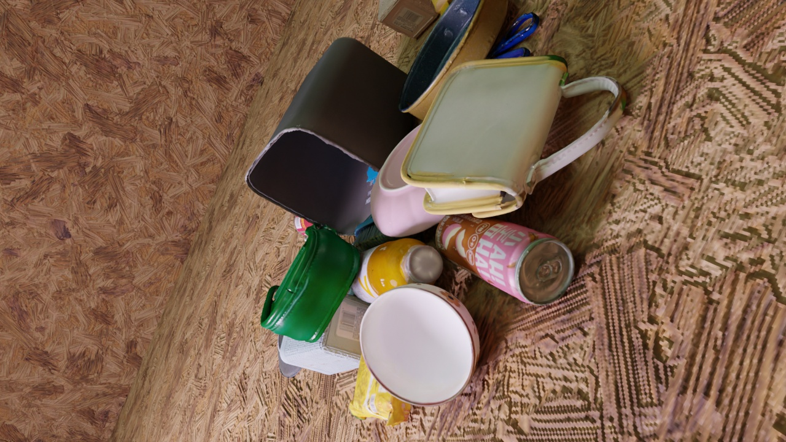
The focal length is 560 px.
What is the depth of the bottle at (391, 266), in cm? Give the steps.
Edge pixels: (351, 288), (442, 259)
Actual size ~ 10.7 cm
Size in pixels = sqrt((442 - 351)**2 + (288 - 259)**2) = 96 px
Depth = focal length * actual size / size in pixels = 560 * 10.7 / 96 = 62.4 cm
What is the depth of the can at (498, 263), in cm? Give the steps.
Edge pixels: (441, 221), (570, 284)
Actual size ~ 12.8 cm
Size in pixels = sqrt((570 - 441)**2 + (284 - 221)**2) = 144 px
Depth = focal length * actual size / size in pixels = 560 * 12.8 / 144 = 49.8 cm
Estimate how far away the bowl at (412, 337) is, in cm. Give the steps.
Edge pixels: (419, 283), (419, 406)
Actual size ~ 11.6 cm
Size in pixels = 406 - 283 = 123 px
Depth = focal length * actual size / size in pixels = 560 * 11.6 / 123 = 52.8 cm
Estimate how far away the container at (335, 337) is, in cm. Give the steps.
Edge pixels: (277, 339), (359, 339)
Actual size ~ 10.6 cm
Size in pixels = 359 - 277 = 82 px
Depth = focal length * actual size / size in pixels = 560 * 10.6 / 82 = 72.4 cm
